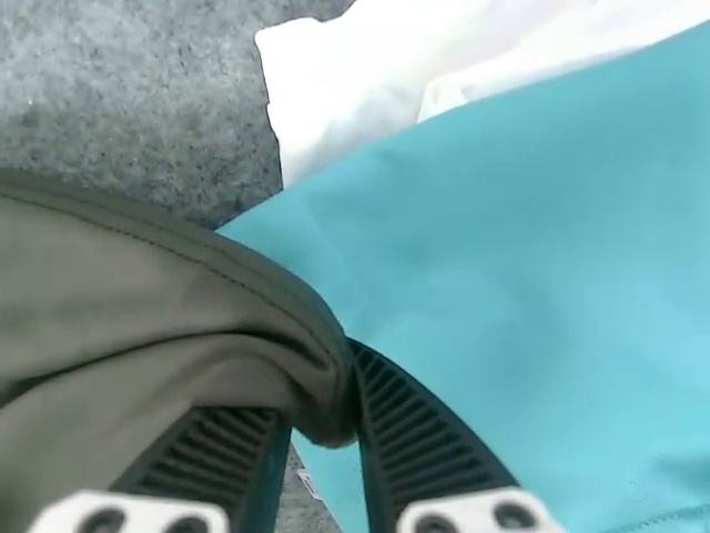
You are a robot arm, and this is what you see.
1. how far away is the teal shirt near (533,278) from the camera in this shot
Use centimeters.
~15.1 cm
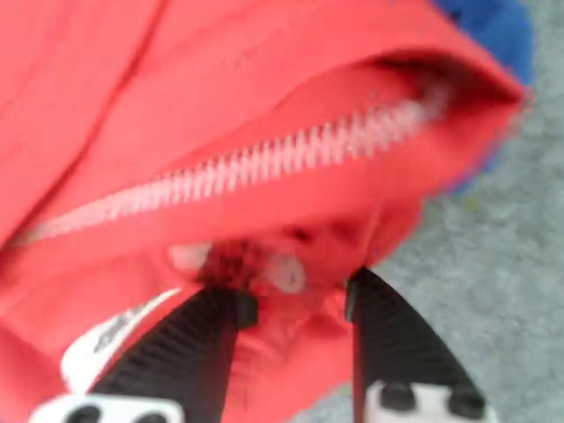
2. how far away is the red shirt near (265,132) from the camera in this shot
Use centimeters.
~9.3 cm
